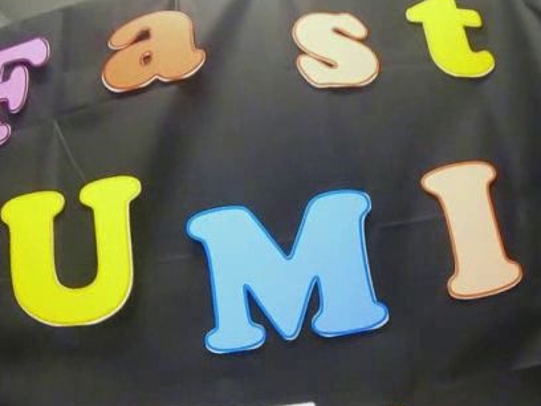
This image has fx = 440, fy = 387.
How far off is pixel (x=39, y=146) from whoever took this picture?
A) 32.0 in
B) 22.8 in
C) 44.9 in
A) 32.0 in
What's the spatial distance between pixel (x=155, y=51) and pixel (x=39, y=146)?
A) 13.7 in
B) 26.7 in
A) 13.7 in
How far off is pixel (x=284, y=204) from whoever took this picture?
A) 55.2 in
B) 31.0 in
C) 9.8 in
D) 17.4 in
B) 31.0 in
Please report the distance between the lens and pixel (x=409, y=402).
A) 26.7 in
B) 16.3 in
A) 26.7 in
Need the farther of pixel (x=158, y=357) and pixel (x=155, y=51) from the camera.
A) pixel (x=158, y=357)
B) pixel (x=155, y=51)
B) pixel (x=155, y=51)
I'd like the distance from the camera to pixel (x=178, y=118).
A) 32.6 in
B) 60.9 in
A) 32.6 in
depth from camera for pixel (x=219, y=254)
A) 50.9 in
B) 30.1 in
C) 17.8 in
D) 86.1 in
B) 30.1 in
